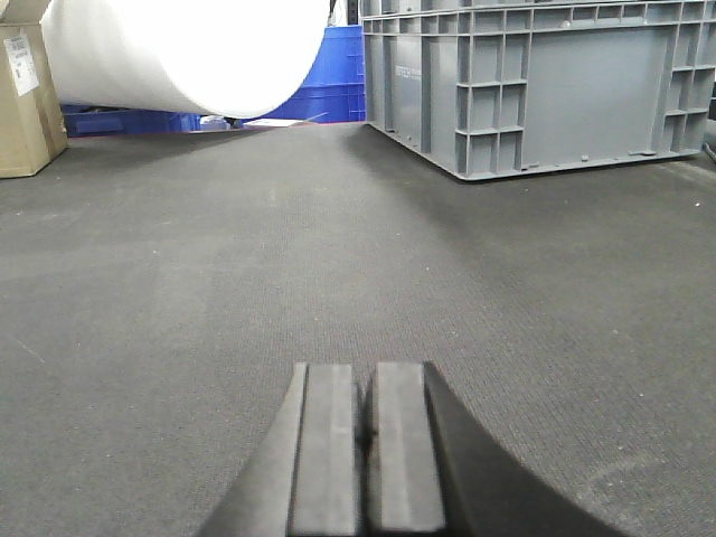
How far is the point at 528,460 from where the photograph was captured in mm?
307

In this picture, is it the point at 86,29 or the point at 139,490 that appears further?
the point at 86,29

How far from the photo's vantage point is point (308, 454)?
0.266ft

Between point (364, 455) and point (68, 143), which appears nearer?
point (364, 455)

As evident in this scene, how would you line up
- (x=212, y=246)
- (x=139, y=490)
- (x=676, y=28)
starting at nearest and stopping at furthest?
(x=139, y=490) < (x=212, y=246) < (x=676, y=28)

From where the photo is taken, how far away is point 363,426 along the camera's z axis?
0.089m

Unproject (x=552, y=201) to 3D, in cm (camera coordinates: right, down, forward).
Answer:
(24.8, -5.9, 70.9)

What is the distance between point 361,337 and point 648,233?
0.358m

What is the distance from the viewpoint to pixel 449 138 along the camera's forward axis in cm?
83.0

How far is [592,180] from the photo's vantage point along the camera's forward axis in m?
0.782

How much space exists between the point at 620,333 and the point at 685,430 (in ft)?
0.347

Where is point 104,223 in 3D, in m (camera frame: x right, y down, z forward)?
(-0.321, -0.032, 0.711)

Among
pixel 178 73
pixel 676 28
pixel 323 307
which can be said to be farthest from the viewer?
pixel 178 73

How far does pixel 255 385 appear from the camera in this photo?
1.245ft

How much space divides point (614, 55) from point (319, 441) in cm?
82.9

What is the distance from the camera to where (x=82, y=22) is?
1.039m

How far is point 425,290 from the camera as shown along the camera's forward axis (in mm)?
501

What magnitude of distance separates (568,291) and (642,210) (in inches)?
9.78

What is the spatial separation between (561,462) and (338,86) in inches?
55.80

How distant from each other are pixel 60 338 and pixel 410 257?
32.1 centimetres

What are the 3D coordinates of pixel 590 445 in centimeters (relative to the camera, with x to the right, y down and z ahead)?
(13.1, 11.1, 31.4)

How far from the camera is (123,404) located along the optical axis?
36.6 centimetres

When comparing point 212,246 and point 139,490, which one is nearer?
point 139,490
